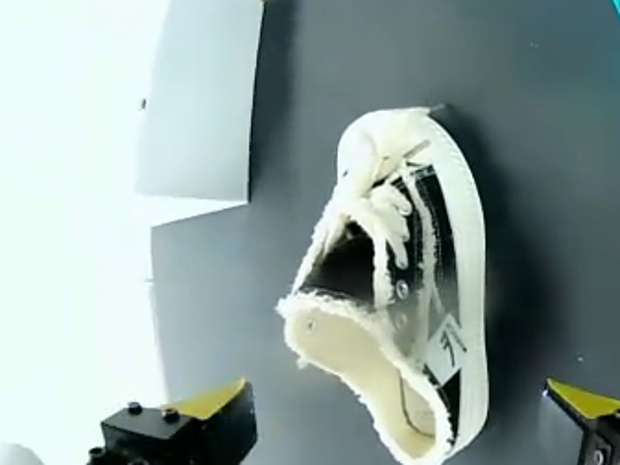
Query: What depth does the camera see the shoe at pixel (397,285) at? Roughly is fine.
Result: 20 cm
Query: which of the spot at pixel (194,155) and the spot at pixel (362,10) does the camera see from farther away
Result: The spot at pixel (194,155)
Query: The spot at pixel (146,349) or the spot at pixel (275,248): which one is nearer the camera?
Result: The spot at pixel (275,248)
Query: how far away is the spot at pixel (207,268) from the camera in this shot
Roughly is fine.
Result: 54 cm
